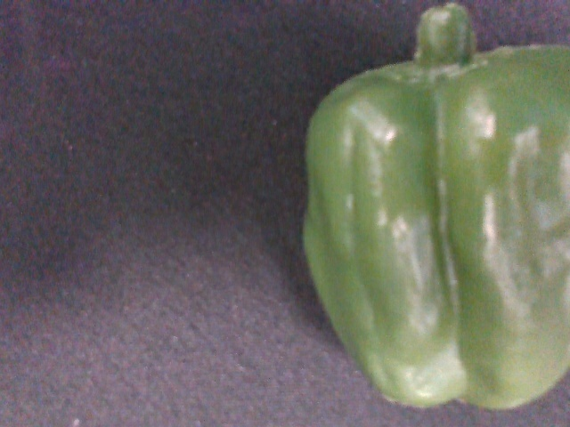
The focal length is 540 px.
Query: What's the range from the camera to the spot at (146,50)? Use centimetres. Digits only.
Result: 11.4
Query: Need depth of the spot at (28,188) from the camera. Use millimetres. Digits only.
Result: 115
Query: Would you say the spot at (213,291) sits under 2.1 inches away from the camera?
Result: no
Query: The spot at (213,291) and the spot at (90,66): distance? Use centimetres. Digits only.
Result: 5.4
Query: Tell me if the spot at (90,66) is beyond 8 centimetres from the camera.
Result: yes
